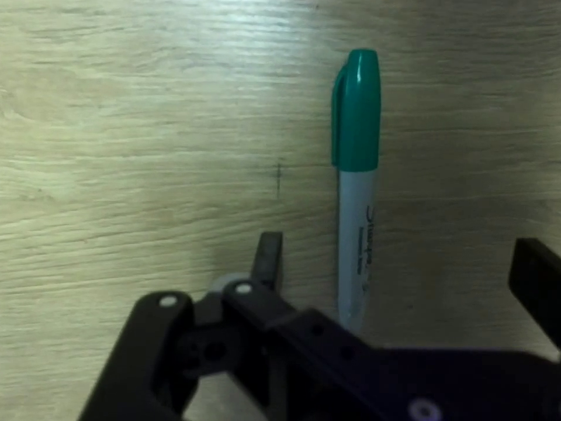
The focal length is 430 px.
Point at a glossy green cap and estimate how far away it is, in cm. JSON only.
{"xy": [355, 104], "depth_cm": 18.4}
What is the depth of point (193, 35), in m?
0.19
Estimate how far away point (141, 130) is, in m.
0.20
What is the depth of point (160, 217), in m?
0.21
